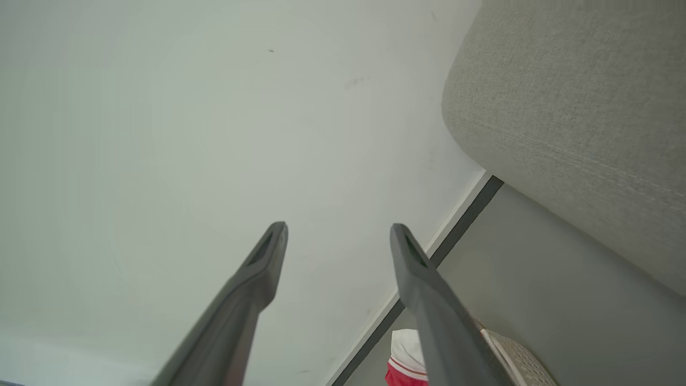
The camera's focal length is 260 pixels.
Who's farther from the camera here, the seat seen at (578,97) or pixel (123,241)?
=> pixel (123,241)
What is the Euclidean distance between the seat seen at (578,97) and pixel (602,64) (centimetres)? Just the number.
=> 2.4
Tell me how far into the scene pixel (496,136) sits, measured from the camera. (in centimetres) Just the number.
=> 27.8
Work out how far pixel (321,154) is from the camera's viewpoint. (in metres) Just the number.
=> 0.561
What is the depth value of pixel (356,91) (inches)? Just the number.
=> 20.0
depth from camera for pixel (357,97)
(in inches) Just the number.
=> 20.2
